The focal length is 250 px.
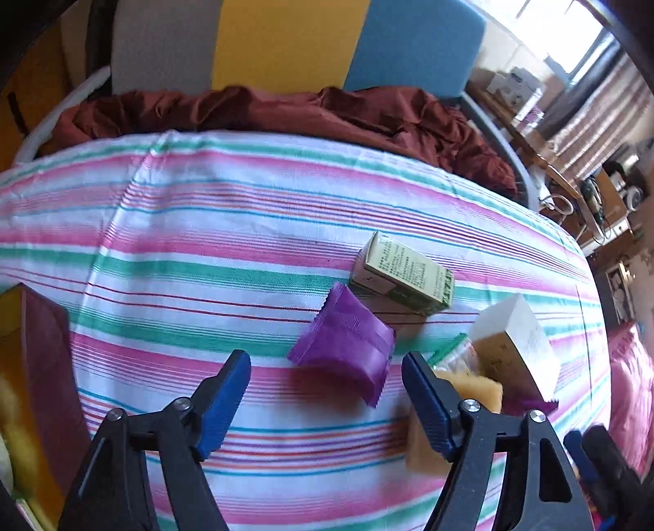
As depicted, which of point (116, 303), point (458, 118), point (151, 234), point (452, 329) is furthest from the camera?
point (458, 118)

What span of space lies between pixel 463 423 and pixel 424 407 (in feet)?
0.06

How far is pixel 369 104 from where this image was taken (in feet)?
1.06

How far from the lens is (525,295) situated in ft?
0.78

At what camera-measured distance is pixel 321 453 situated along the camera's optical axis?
131mm

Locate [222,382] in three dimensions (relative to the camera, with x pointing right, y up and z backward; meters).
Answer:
(-0.039, -0.037, -0.086)

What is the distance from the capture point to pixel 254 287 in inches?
6.37

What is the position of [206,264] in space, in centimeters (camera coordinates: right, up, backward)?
(-8.1, 1.4, -15.9)

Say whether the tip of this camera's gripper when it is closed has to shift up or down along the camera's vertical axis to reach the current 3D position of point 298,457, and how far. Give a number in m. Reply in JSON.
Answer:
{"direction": "down", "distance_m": 0.071}

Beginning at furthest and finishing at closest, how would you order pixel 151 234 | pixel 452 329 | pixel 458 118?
pixel 458 118
pixel 452 329
pixel 151 234

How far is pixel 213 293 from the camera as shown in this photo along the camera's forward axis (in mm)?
153

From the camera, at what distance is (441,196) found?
25.2 cm

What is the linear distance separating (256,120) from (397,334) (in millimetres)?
249

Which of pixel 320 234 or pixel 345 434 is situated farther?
pixel 320 234

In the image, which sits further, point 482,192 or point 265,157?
point 482,192

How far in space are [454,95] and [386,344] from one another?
2.803 ft

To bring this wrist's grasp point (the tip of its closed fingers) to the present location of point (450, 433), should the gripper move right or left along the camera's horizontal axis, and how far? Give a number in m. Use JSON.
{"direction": "right", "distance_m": 0.040}

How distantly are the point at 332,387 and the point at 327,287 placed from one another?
0.225 feet

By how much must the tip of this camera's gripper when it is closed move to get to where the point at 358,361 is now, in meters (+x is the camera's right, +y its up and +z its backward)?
(0.018, -0.007, 0.000)

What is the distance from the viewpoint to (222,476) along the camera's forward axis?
0.11m

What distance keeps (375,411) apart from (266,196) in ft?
0.59

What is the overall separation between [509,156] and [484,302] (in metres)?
0.51

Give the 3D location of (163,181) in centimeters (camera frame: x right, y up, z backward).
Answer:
(-14.6, 9.4, -17.8)

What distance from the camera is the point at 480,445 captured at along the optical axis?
5.0 cm

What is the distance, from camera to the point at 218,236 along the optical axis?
169 mm

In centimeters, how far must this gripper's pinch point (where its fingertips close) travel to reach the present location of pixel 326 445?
6.5

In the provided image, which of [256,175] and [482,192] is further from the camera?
[482,192]
